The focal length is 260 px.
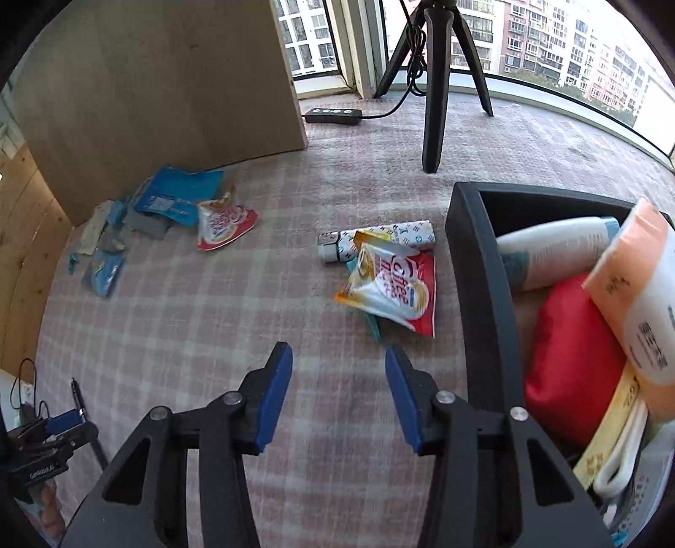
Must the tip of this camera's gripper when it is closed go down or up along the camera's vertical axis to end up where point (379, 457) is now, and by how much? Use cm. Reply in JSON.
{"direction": "down", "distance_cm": 6.5}

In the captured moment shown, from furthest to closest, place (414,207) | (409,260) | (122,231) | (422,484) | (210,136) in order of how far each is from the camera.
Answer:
(122,231), (210,136), (414,207), (409,260), (422,484)

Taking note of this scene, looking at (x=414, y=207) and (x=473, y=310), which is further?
(x=414, y=207)

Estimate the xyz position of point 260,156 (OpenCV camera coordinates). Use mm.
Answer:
(-85, -137, 253)

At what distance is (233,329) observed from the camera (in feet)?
0.571

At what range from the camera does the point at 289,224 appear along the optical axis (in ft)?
0.674

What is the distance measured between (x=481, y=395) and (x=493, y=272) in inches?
2.50

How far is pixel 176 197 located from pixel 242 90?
0.428 feet

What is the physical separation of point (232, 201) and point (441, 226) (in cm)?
18.3

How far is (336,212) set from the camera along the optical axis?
202 millimetres

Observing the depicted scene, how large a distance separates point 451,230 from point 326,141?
0.168 meters

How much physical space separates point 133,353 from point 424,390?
241 mm

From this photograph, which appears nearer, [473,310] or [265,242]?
[473,310]

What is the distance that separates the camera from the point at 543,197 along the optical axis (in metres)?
0.128

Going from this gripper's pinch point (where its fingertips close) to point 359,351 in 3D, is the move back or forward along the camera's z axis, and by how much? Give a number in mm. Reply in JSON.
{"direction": "forward", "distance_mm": 25}

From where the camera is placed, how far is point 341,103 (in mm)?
284

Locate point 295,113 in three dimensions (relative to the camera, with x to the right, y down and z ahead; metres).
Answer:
(-0.042, -0.163, 0.213)

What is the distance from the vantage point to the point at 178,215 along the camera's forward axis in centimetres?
22.0

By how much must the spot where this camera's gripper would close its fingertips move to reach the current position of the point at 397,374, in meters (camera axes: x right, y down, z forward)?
(0.022, 0.001, -0.033)

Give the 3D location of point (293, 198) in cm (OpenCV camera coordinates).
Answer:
(-3.9, -7.3, 21.7)

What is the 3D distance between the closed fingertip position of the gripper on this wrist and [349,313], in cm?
4.0

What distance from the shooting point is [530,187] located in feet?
0.426

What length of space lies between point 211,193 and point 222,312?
12.2cm

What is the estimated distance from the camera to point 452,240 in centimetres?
16.4

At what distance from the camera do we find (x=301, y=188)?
0.726 feet

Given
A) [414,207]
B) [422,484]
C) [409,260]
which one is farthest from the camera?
[414,207]
